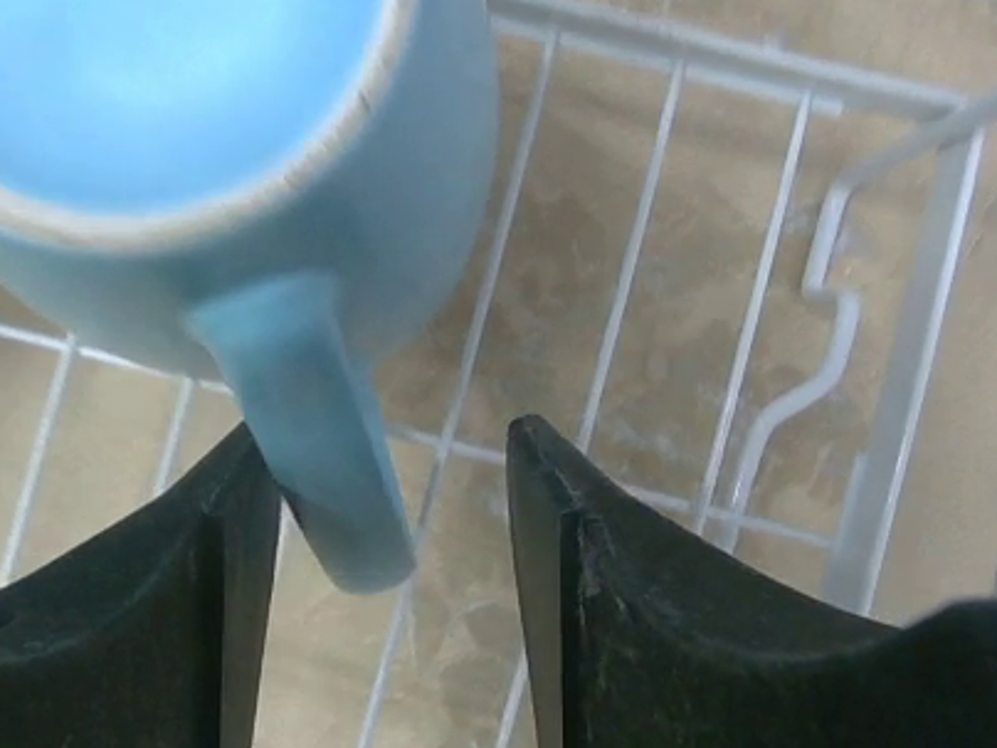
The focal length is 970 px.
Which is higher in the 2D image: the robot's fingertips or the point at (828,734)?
the robot's fingertips
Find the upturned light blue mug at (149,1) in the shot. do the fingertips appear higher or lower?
lower
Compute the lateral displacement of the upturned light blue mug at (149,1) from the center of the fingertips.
2.4 cm to the left
